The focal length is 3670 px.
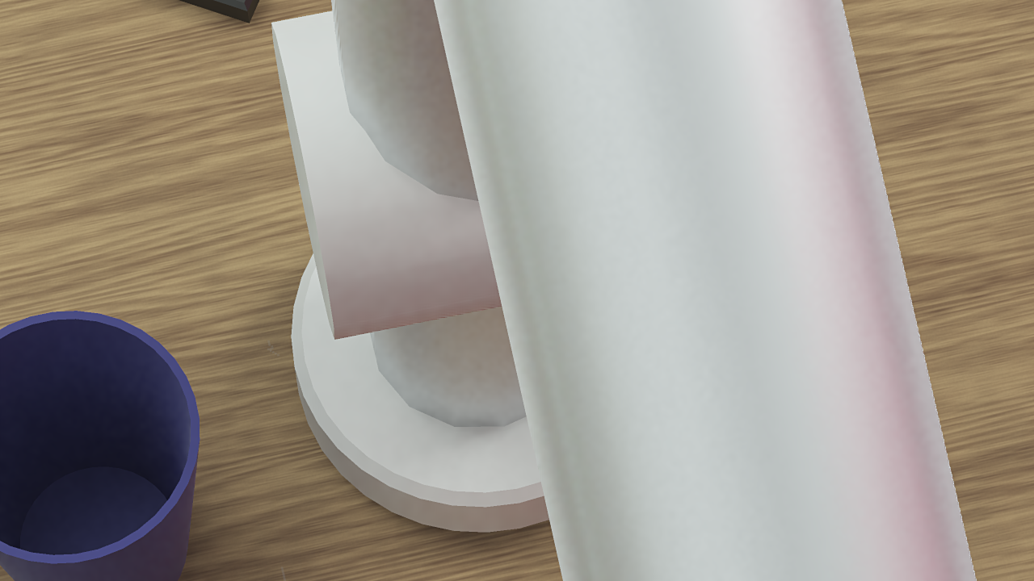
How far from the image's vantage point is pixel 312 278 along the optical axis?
1.329m

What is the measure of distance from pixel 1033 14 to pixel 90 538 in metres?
0.412

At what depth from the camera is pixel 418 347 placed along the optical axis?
125.1 centimetres

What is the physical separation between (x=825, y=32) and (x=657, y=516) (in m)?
0.100

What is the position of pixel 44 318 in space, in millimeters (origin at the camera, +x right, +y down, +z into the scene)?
(-160, 9, 1241)

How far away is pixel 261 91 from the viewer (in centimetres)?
139.7

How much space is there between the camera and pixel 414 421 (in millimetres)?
1307

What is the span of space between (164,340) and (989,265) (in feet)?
1.011

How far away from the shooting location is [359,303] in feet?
3.781

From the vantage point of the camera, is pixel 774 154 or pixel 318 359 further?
pixel 318 359

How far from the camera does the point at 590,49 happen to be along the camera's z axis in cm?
69.2

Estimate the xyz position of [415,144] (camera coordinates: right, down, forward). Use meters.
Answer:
(-0.031, -0.044, 1.112)

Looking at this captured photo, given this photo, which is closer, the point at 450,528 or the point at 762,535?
the point at 762,535

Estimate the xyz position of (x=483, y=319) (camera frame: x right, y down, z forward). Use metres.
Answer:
(-0.011, 0.009, 1.215)

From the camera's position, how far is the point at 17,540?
1.318 m

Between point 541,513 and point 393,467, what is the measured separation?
0.190 feet

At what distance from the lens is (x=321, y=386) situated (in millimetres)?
1312

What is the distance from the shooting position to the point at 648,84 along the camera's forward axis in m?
0.688

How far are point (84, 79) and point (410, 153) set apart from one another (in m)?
0.313
